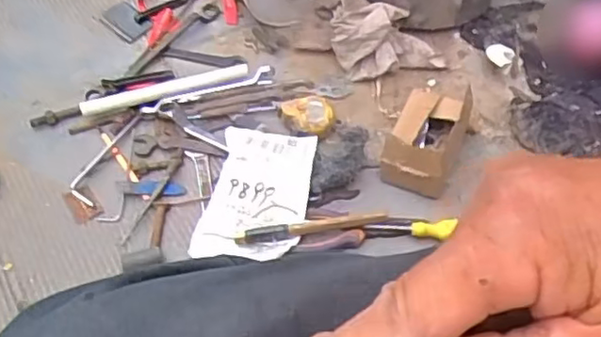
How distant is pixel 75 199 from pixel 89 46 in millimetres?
256

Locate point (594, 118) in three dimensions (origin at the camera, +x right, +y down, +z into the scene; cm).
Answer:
(39.2, -6.7, 85.7)

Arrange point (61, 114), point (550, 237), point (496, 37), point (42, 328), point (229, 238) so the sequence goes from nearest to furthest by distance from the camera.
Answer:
point (550, 237) → point (42, 328) → point (229, 238) → point (61, 114) → point (496, 37)

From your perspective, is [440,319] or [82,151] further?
[82,151]

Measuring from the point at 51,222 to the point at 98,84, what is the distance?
21.0 centimetres

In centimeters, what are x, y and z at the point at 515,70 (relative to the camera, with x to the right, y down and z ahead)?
(31.9, -14.6, 95.4)

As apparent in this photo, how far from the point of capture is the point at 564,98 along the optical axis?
0.906 m

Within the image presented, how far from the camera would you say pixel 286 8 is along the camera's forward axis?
950 mm

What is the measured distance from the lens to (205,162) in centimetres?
82.3

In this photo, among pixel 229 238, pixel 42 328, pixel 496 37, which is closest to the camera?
pixel 42 328

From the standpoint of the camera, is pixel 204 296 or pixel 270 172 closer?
pixel 204 296

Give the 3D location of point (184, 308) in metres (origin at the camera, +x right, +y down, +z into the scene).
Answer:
(-0.039, 0.047, 0.215)

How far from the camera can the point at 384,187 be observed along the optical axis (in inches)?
32.26

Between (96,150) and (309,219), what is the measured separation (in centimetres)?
28.5

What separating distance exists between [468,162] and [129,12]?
53.9 centimetres

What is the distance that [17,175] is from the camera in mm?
781

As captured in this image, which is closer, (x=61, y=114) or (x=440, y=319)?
(x=440, y=319)

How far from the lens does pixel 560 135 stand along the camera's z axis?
2.803ft

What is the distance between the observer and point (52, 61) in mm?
894

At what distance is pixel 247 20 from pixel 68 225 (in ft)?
1.354

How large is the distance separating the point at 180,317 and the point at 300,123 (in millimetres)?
635

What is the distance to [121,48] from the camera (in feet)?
3.018

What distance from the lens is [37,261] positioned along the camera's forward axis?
72.6 centimetres
